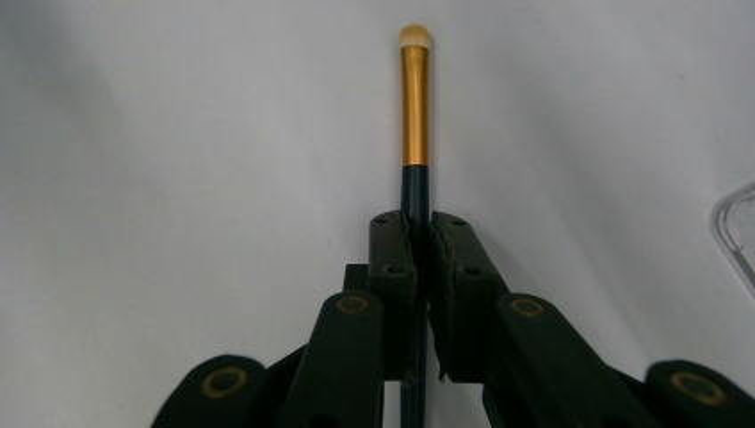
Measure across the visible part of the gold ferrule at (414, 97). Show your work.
Real size ≈ 3.6 cm
Opposite edges: (414, 47), (414, 164)
Size in pixels = 164 - 47 = 117 px
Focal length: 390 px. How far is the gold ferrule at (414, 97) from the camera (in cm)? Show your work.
Distance = focal length * real size / size in pixels = 390 * 3.6 / 117 = 12.0 cm
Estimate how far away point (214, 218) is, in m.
0.12
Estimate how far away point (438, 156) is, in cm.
11.6
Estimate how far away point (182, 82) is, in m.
0.12
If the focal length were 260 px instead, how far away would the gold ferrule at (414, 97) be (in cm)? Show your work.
Distance = focal length * real size / size in pixels = 260 * 3.6 / 117 = 8.0 cm
